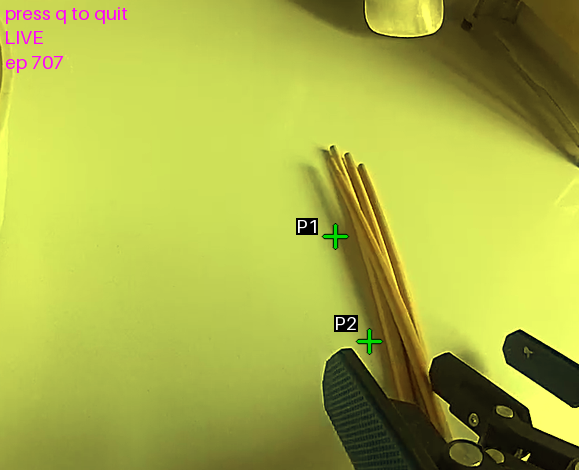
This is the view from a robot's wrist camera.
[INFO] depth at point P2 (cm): 22.0
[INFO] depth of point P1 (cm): 25.0
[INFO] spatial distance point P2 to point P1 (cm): 5.8
